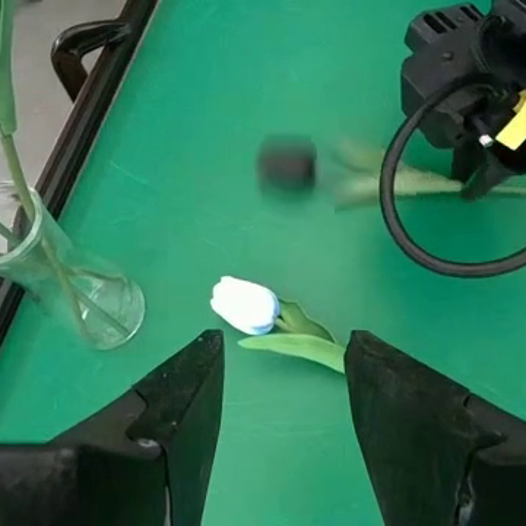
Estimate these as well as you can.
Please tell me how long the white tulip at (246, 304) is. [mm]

roughly 48 mm

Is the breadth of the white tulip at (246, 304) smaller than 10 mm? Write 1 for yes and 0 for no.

0

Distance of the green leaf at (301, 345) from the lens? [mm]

roughly 310 mm

